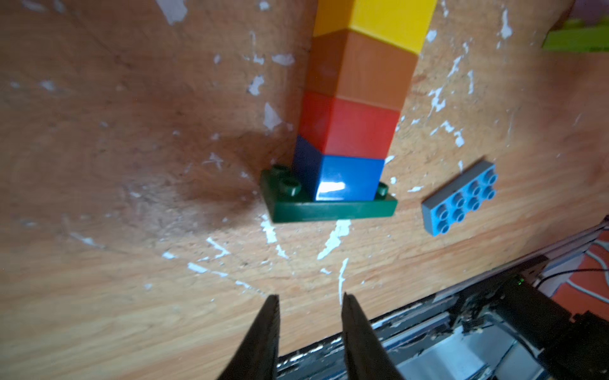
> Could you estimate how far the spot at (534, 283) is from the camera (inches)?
Around 13.9 in.
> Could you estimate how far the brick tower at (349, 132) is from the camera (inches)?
Around 3.3 in.
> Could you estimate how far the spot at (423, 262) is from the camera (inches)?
Around 8.3 in.
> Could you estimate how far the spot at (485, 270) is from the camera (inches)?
Around 10.9 in.
